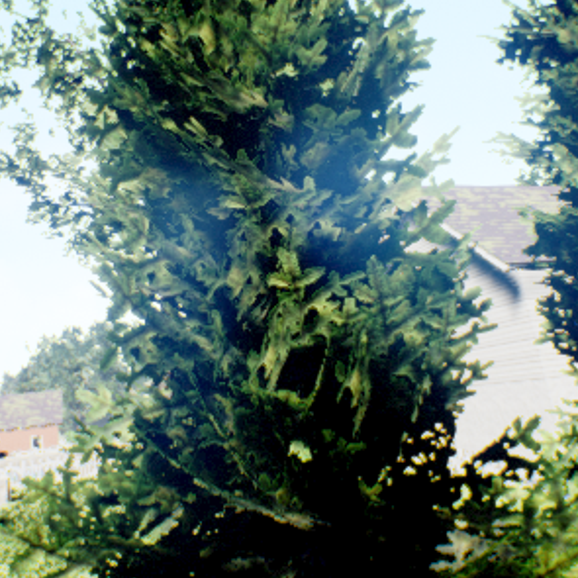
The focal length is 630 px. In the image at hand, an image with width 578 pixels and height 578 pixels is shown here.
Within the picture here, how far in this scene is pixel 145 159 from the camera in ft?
18.0

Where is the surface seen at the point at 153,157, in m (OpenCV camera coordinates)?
(-1.34, -1.31, 6.02)

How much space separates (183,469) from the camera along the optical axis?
17.1 feet

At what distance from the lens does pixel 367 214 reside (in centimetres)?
587

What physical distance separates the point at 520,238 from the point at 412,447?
16413 millimetres

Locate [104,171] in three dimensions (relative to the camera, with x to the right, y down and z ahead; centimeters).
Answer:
(-165, -106, 544)

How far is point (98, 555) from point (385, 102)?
198 inches

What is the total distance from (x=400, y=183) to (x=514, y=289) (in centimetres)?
1500

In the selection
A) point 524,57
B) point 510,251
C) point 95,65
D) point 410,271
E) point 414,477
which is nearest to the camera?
point 410,271

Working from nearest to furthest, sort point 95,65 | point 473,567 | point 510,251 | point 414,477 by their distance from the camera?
point 473,567 < point 95,65 < point 414,477 < point 510,251

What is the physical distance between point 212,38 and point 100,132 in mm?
1635

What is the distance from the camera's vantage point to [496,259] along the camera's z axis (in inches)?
779

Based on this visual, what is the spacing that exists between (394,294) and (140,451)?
110 inches

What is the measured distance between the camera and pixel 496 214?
2342cm

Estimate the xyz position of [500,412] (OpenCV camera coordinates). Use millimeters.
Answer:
(6782, 3831, 21350)

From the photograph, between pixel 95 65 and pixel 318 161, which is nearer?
pixel 318 161

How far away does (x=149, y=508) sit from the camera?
6194mm

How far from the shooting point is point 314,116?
5588 mm

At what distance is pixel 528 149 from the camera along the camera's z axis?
977cm

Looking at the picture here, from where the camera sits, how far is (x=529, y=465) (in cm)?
714

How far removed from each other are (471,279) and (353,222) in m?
17.6

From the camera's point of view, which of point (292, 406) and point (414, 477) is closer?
point (292, 406)

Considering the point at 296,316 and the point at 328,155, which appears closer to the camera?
the point at 296,316
